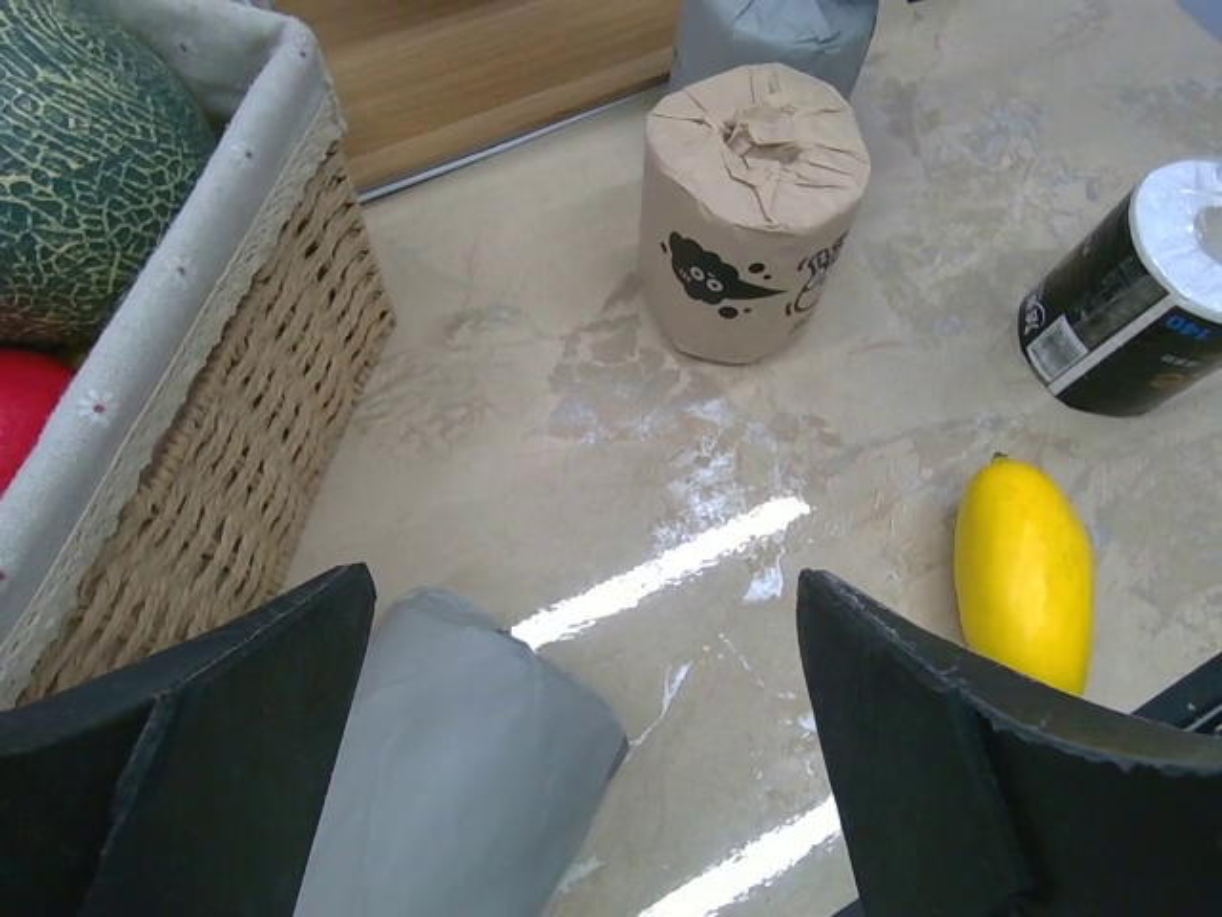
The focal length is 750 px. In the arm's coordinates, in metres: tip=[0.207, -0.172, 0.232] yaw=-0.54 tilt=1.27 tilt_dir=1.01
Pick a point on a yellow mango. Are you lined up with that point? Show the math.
Yellow mango: at (1024, 572)
Where the gripper would land if it went straight down: (574, 683)
Offset right in the image ≈ 0.204 m
Offset up in the image ≈ 0.056 m
Image right, in the arm's axes = (cos(yaw), sin(yaw)) = (cos(-0.54), sin(-0.54)) = (0.858, -0.514)
Image up, in the arm's axes = (-sin(yaw), cos(yaw)) = (0.514, 0.858)
Move = offset right × image right + offset up × image up = 0.204 × (0.858, -0.514) + 0.056 × (0.514, 0.858) = (0.204, -0.057) m
Target = tip + move = (0.207, -0.172) + (0.204, -0.057) = (0.411, -0.229) m
Distance to move = √(0.204² + (-0.057)²) = 0.212 m
Lined up (within 0.02 m)? 0.212 ≥ 0.02, so no
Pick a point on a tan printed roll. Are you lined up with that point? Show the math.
Tan printed roll: at (757, 161)
Where the gripper would land if it went straight down: (574, 683)
Offset right in the image ≈ 0.077 m
Offset up in the image ≈ 0.226 m
Image right, in the arm's axes = (cos(yaw), sin(yaw)) = (cos(-0.54), sin(-0.54)) = (0.858, -0.514)
Image up, in the arm's axes = (-sin(yaw), cos(yaw)) = (0.514, 0.858)
Move = offset right × image right + offset up × image up = 0.077 × (0.858, -0.514) + 0.226 × (0.514, 0.858) = (0.182, 0.154) m
Target = tip + move = (0.207, -0.172) + (0.182, 0.154) = (0.389, -0.018) m
Distance to move = √(0.182² + 0.154²) = 0.238 m
Lined up (within 0.02 m)? 0.238 ≥ 0.02, so no
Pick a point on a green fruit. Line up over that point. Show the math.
Green fruit: at (107, 142)
Where the gripper would land if it went straight down: (574, 683)
Offset right in the image ≈ -0.147 m
Offset up in the image ≈ 0.145 m
Image right, in the arm's axes = (cos(yaw), sin(yaw)) = (cos(-0.54), sin(-0.54)) = (0.858, -0.514)
Image up, in the arm's axes = (-sin(yaw), cos(yaw)) = (0.514, 0.858)
Move = offset right × image right + offset up × image up = -0.147 × (0.858, -0.514) + 0.145 × (0.514, 0.858) = (-0.052, 0.200) m
Target = tip + move = (0.207, -0.172) + (-0.052, 0.200) = (0.155, 0.028) m
Distance to move = √((-0.052)² + 0.200²) = 0.207 m
Lined up already (within 0.02 m)? 0.207 ≥ 0.02, so no
